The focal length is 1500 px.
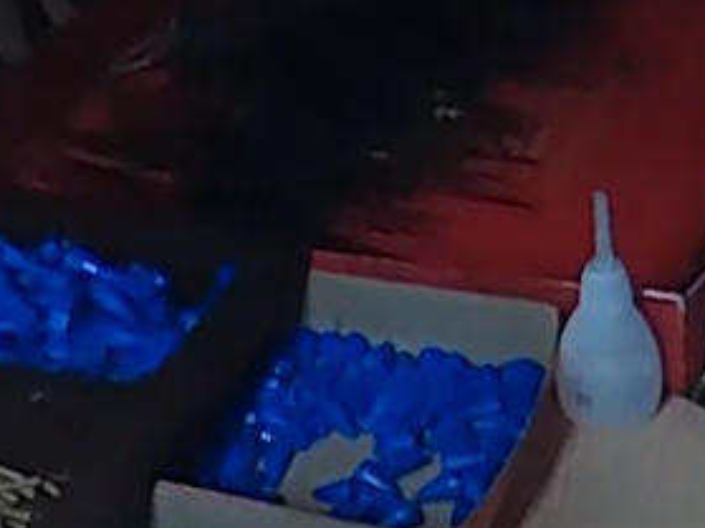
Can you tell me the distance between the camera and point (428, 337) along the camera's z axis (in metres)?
0.552

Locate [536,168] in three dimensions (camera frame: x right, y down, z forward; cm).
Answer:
(8.0, -4.2, 64.9)

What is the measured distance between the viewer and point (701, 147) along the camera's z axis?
24.99 inches

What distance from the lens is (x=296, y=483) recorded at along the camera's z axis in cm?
51.9

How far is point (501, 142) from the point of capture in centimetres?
66.7

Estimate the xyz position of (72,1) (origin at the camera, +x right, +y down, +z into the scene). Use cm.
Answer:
(-13.4, -12.7, 74.0)

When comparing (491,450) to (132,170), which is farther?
(132,170)

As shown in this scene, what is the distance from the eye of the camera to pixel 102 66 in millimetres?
734

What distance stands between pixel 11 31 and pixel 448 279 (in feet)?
0.890

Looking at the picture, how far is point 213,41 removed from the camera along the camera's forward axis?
29.60 inches

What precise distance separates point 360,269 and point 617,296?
10.3cm

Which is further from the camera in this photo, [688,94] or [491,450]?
[688,94]

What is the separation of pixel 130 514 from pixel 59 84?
0.908 feet

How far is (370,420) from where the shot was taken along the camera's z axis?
0.532 metres

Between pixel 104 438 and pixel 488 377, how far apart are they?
135 millimetres

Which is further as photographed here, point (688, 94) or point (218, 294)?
point (688, 94)

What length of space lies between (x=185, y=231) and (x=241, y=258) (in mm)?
37

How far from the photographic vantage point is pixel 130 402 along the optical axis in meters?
0.501

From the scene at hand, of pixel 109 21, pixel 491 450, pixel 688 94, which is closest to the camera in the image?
pixel 491 450

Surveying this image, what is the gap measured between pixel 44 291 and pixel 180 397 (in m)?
0.085

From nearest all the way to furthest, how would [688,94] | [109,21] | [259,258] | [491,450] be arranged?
1. [491,450]
2. [259,258]
3. [688,94]
4. [109,21]

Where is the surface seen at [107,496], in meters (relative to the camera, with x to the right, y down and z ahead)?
(-0.081, 0.077, 0.509)

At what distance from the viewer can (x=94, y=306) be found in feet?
1.836
